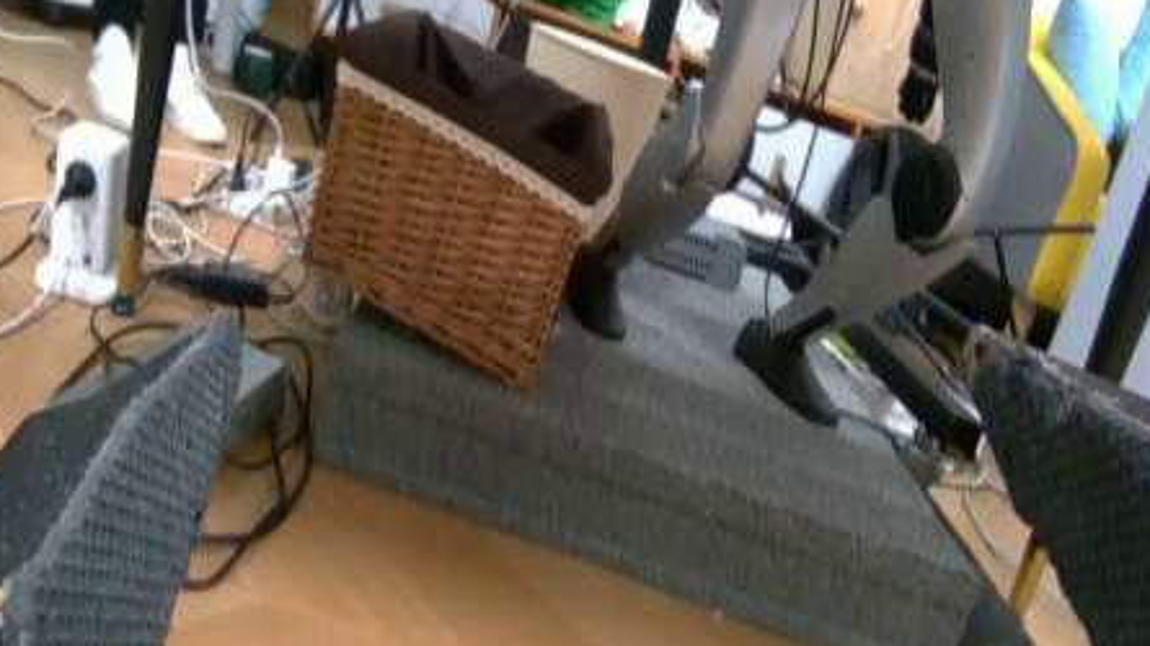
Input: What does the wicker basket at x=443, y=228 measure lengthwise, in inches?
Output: 11.2 inches
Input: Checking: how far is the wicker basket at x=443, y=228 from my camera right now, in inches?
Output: 36.7 inches
